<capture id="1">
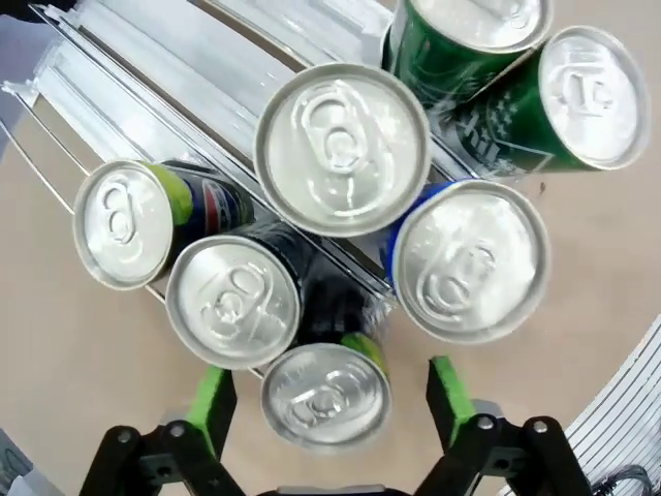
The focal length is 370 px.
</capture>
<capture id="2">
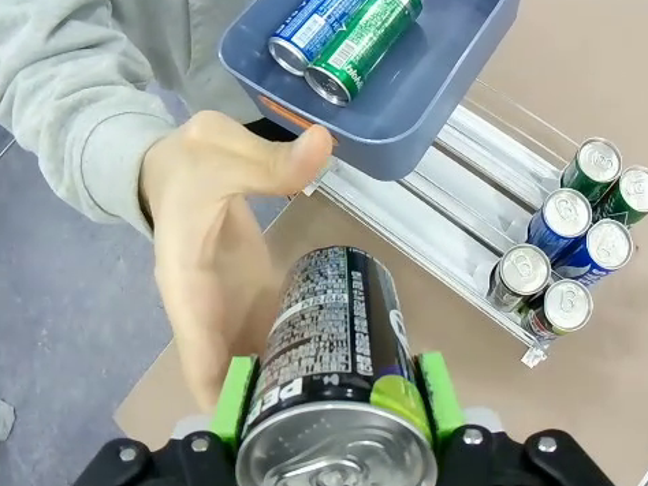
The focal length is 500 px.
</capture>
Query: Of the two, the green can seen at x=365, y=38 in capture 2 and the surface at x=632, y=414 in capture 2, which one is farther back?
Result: The surface at x=632, y=414 in capture 2
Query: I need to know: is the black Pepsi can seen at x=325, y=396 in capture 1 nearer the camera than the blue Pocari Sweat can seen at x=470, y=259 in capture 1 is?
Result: No
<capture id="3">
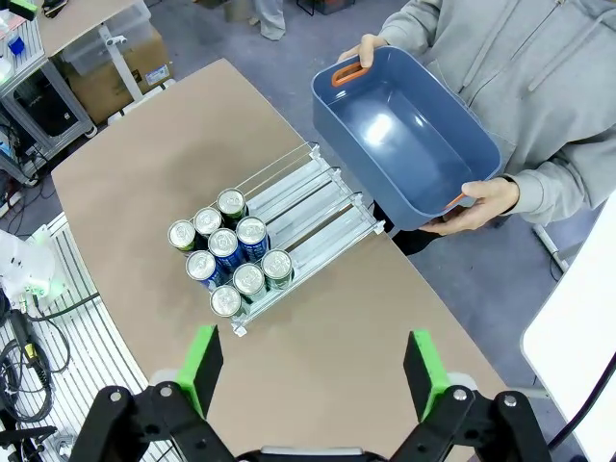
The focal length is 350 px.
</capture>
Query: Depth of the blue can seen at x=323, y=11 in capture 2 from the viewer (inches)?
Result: 17.2 in
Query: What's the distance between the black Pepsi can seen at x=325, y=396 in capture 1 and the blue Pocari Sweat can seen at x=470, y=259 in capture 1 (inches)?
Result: 3.0 in
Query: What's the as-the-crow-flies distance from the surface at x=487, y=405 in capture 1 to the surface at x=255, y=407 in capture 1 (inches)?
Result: 8.7 in
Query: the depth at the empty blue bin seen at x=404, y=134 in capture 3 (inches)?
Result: 22.4 in
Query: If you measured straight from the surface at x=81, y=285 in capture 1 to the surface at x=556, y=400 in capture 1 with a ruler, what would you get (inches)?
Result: 16.8 in
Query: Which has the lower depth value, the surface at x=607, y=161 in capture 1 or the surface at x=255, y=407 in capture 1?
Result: The surface at x=607, y=161 in capture 1
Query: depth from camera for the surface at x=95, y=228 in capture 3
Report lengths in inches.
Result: 28.4 in
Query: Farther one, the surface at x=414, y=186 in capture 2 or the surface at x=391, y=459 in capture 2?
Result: The surface at x=414, y=186 in capture 2
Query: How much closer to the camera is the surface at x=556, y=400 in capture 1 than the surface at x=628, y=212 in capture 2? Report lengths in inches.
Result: 7.1 in
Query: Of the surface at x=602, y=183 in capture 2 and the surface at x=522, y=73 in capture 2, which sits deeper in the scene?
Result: The surface at x=522, y=73 in capture 2
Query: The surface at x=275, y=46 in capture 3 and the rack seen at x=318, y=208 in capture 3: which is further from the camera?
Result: The surface at x=275, y=46 in capture 3
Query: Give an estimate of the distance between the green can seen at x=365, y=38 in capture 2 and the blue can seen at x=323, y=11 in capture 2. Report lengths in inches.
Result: 2.1 in
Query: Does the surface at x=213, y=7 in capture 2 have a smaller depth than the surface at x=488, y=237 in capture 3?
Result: Yes
